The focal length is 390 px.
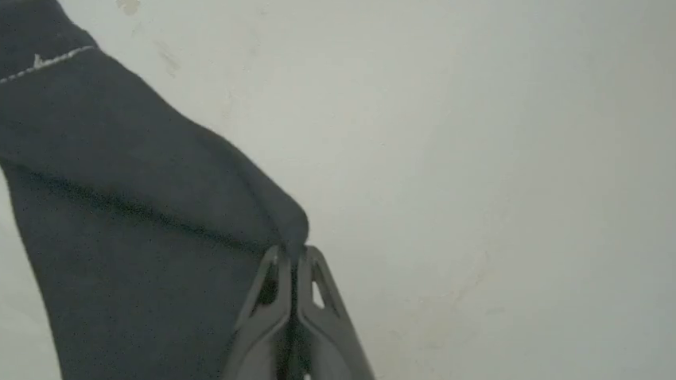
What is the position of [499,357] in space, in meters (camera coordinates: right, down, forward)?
(0.138, 0.144, 0.345)

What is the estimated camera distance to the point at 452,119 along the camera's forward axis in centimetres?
27.8

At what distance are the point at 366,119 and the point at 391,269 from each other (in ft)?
0.392

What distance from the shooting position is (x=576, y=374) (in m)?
0.351

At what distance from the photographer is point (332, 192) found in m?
0.313

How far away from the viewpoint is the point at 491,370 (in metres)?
0.351

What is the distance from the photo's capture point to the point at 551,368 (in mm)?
349

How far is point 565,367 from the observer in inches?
13.74

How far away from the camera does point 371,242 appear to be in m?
0.316

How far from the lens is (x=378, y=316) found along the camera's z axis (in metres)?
0.333

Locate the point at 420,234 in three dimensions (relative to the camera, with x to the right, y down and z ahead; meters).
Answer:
(0.064, 0.036, 0.317)

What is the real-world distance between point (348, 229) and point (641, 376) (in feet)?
0.936

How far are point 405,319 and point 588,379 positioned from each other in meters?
0.170

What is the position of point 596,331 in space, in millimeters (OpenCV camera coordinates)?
(212, 117, 338)

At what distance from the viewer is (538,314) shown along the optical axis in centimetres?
33.2

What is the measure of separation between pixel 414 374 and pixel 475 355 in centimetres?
5.5
